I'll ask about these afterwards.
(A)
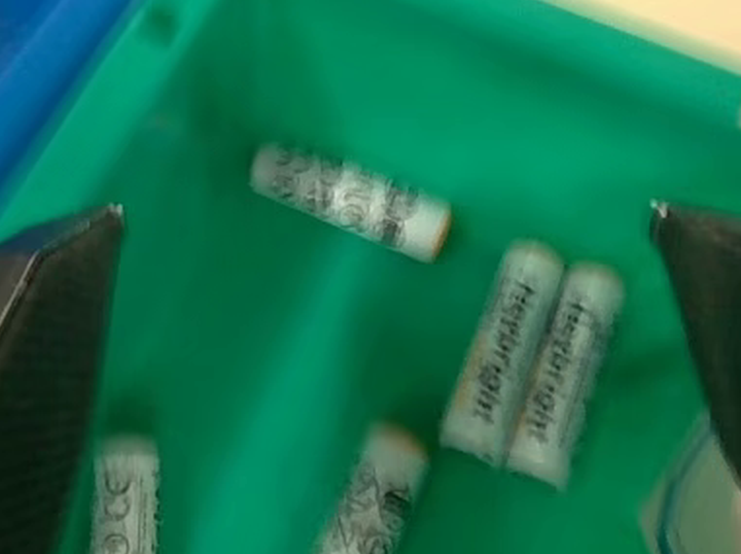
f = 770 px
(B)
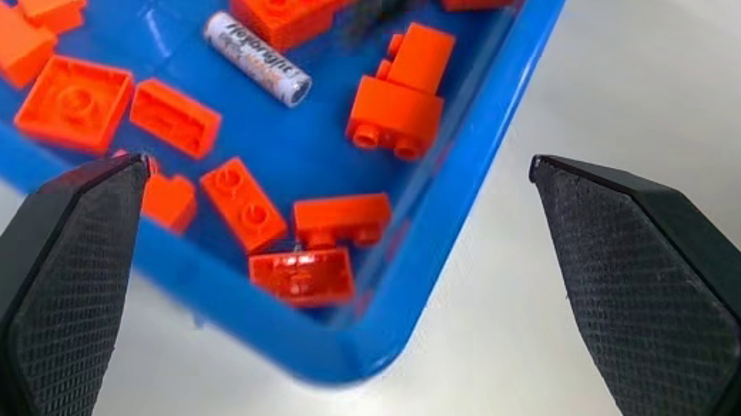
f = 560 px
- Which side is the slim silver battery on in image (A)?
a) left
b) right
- b
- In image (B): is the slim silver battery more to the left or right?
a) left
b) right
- a
